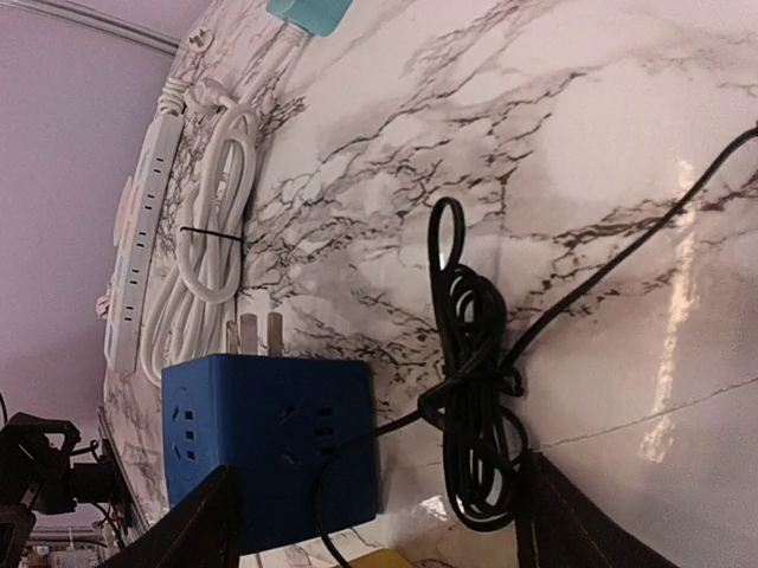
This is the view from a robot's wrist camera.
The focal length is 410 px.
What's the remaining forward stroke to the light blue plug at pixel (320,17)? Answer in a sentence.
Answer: In the pointing direction, the distance still to close between the jaws and the light blue plug at pixel (320,17) is 7.1 inches.
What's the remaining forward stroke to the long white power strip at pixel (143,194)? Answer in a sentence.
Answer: In the pointing direction, the distance still to close between the jaws and the long white power strip at pixel (143,194) is 13.2 inches.
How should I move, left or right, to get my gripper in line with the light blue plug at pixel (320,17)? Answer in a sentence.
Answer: The lateral correction needed for the light blue plug at pixel (320,17) is to the left.
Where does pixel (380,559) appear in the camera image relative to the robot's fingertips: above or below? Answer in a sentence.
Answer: In the camera image, pixel (380,559) is below the robot's fingertips.
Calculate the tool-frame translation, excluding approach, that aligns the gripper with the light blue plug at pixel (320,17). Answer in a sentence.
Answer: To line the gripper up with the light blue plug at pixel (320,17) in its own frame, it should move 1.1 inches to the left and 5.3 inches up.
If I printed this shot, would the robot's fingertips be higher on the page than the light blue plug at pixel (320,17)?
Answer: No.
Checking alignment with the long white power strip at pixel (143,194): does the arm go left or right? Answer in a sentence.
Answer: The lateral correction needed for the long white power strip at pixel (143,194) is to the left.
